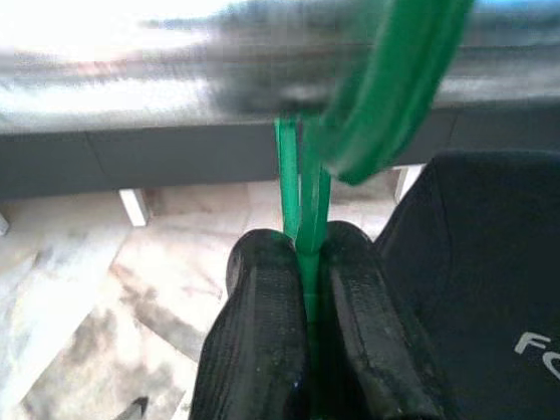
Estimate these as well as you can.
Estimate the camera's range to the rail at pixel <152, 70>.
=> ~5.9 cm
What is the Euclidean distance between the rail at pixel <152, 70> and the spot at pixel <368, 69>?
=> ~3.3 cm
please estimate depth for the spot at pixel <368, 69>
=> ~6.5 cm
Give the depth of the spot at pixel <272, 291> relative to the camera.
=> ~6.6 cm
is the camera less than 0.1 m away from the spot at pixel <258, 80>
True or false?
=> True
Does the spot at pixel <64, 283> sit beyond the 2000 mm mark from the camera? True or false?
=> False
